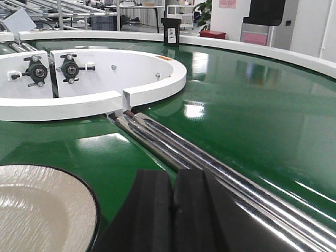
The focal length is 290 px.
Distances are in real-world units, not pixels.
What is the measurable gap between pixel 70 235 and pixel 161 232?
224mm

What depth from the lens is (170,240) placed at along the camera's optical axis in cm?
7.9

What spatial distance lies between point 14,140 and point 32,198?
0.734 ft

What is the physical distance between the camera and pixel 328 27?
2807mm

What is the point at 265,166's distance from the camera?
0.46 m

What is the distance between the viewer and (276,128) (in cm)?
59.1

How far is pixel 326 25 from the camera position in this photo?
2815mm

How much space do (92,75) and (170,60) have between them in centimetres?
32.3

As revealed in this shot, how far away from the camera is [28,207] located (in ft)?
1.02

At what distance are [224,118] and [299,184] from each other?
9.37 inches

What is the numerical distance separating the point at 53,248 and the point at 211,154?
0.29 meters

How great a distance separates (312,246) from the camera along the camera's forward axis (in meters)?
0.33

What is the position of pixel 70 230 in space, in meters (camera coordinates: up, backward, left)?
(-0.098, -0.278, 0.091)

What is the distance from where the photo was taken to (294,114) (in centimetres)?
66.4

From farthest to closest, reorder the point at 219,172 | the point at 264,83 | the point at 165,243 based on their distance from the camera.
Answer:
the point at 264,83, the point at 219,172, the point at 165,243

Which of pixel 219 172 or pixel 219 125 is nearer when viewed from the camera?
pixel 219 172

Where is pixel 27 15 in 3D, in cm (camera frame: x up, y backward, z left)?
(67.9, -176.7, 85.9)

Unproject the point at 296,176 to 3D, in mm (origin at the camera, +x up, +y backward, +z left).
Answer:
(-76, -440, -193)

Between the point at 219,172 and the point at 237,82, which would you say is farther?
the point at 237,82

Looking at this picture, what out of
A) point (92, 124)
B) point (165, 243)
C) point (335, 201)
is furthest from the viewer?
point (92, 124)

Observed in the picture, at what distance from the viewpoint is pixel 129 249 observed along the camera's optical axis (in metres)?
0.07

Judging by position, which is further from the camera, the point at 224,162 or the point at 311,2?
the point at 311,2

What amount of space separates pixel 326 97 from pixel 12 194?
76.4cm
